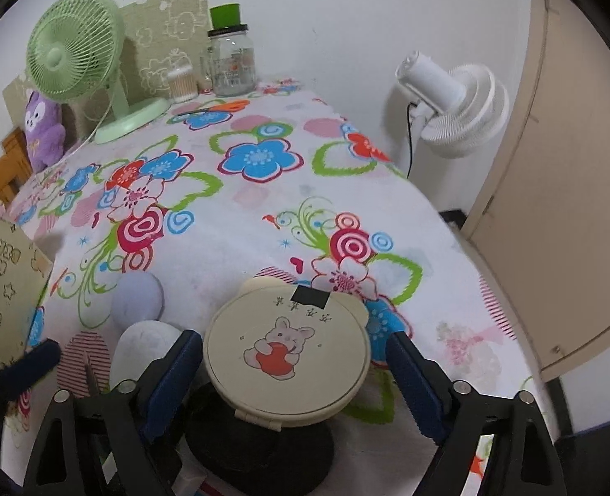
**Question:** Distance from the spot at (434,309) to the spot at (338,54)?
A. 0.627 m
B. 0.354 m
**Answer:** A

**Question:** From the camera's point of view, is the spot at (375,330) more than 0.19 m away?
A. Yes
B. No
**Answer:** B

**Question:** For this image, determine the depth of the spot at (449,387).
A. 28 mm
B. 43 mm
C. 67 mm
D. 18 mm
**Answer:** C

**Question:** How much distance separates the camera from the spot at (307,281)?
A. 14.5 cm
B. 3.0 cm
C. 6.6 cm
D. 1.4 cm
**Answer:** A

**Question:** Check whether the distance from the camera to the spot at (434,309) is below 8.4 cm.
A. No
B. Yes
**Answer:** A

